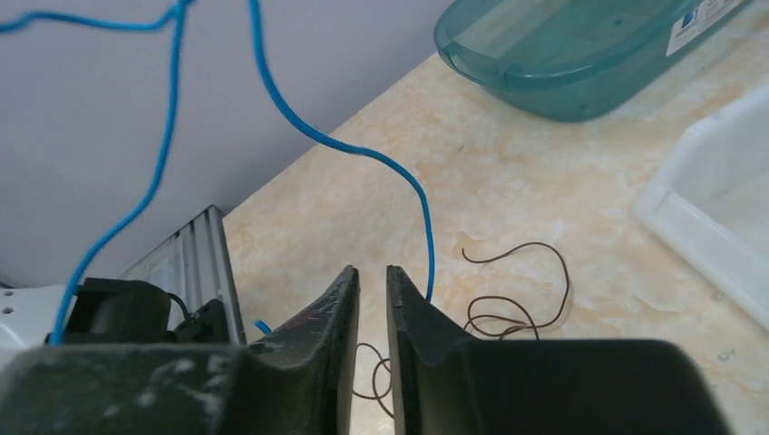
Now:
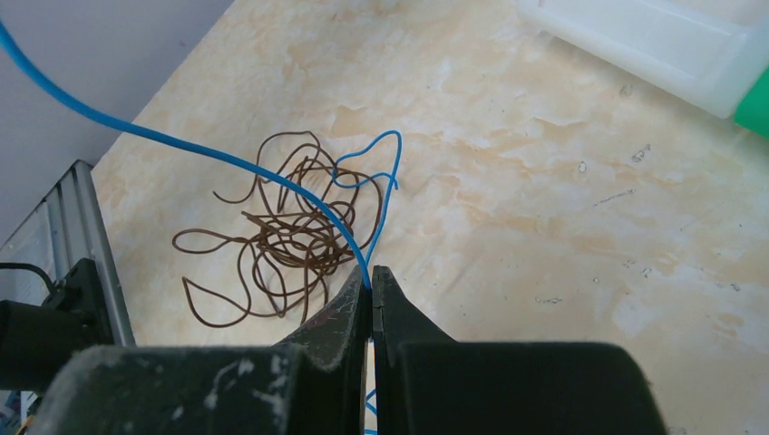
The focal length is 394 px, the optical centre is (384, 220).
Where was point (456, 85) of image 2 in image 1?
[567, 245]
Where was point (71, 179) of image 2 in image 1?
[203, 221]
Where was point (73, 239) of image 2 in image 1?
[202, 276]
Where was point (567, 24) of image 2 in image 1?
[674, 237]
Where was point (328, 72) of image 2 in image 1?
[452, 198]
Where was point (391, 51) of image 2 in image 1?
[511, 196]
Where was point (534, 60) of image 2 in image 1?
[638, 244]
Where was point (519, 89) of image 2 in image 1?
[622, 266]
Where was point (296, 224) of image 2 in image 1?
hidden
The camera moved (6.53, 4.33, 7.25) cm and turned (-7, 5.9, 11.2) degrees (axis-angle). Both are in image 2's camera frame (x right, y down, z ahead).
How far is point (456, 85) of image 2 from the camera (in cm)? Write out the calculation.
Same point in image 1: (567, 245)
Lens distortion: small
Corrected for the turn = (567, 245) rotated by (7, -5.9, -11.2) degrees = (517, 166)
Shift in y = 166 - 85 = 81 px
Pixels from centre = 166 - 220 = -54 px
Depth = (focal length * move down - pixels from centre * move ahead) / shift = (394 * 4.33 - (-54) * 7.25) / 81 = (1706.02 - (-391.5)) / 81 = 2097.52 / 81 = 25.9 cm
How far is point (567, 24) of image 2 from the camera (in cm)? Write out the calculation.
Same point in image 1: (674, 237)
Lens distortion: small
Corrected for the turn = (674, 237) rotated by (7, -5.9, -11.2) degrees = (612, 140)
Shift in y = 140 - 24 = 116 px
Pixels from centre = 140 - 220 = -80 px
Depth = (focal length * move down - pixels from centre * move ahead) / shift = (394 * 4.33 - (-80) * 7.25) / 116 = (1706.02 - (-580)) / 116 = 2286.02 / 116 = 19.7 cm
